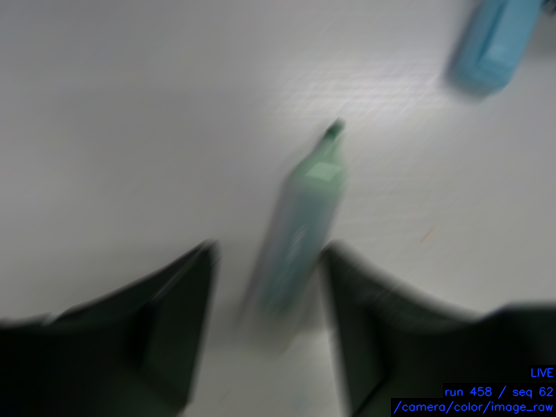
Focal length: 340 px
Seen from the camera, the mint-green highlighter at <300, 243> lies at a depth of 14.4 cm.
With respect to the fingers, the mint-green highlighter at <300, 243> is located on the right.
